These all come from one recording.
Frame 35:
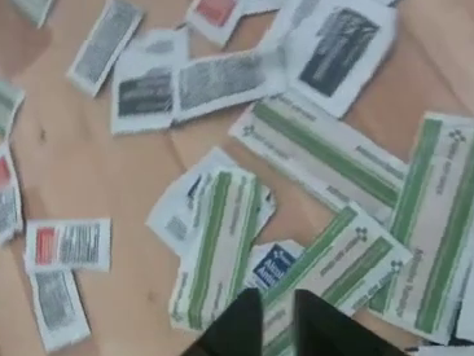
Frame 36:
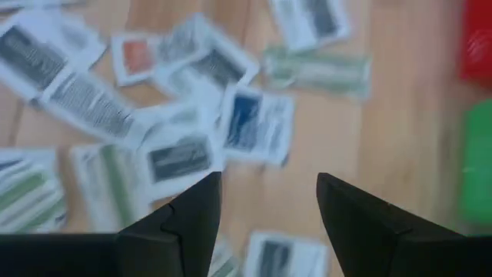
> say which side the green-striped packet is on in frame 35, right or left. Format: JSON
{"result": "right"}
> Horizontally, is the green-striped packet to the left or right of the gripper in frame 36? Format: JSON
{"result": "right"}
